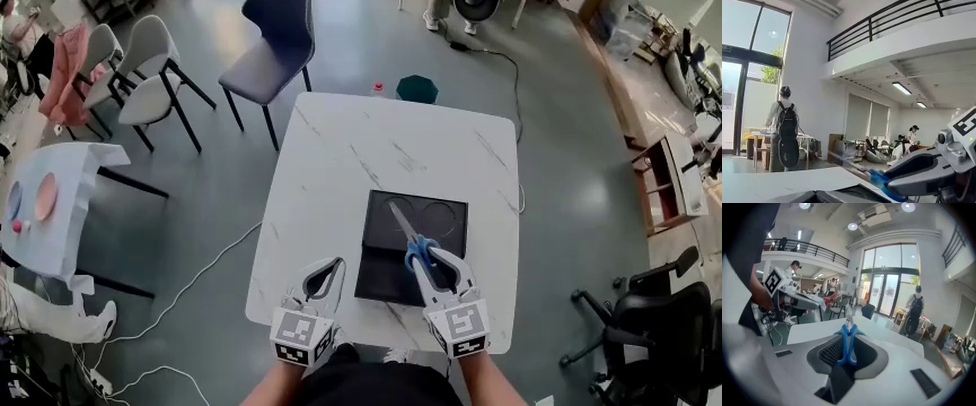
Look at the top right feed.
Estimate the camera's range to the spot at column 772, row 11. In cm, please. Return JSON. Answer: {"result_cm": 329.9}
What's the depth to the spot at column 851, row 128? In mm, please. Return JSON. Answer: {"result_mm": 4950}
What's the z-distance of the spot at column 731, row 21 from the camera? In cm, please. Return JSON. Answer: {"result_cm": 242.0}
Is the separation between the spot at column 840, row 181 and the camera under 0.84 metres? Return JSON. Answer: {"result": true}
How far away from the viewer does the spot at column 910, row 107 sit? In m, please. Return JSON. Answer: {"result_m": 6.143}
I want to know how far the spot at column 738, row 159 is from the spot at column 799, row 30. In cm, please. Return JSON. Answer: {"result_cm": 402.4}
